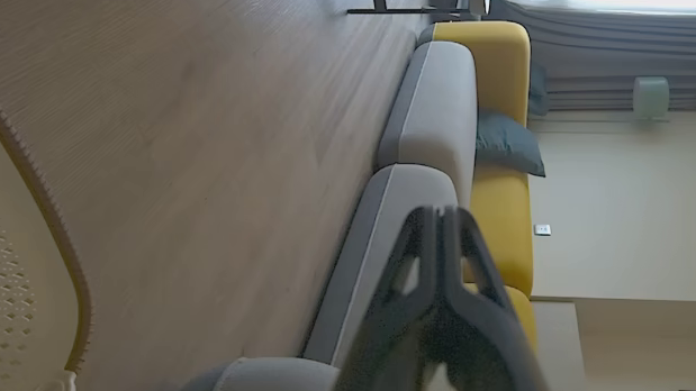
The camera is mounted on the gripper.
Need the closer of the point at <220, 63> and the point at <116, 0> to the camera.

the point at <116, 0>

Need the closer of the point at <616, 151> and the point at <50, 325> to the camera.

the point at <50, 325>

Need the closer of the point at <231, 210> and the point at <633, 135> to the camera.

the point at <231, 210>

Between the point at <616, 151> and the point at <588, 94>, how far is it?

57.6 cm

